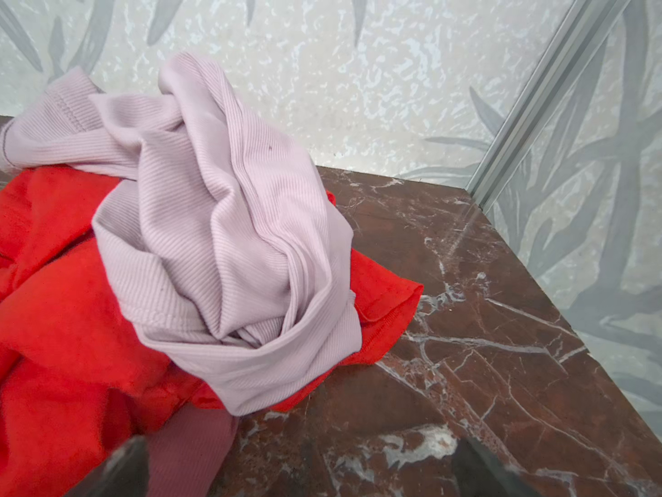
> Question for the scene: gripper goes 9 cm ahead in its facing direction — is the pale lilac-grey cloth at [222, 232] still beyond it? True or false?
False.
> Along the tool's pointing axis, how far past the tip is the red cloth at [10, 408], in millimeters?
13 mm.
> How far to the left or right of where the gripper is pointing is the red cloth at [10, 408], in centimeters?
Left by 10 cm.
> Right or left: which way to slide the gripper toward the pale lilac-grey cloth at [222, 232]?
Left.
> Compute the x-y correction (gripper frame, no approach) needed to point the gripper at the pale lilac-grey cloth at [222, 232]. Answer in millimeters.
Left by 32 mm and up by 41 mm.
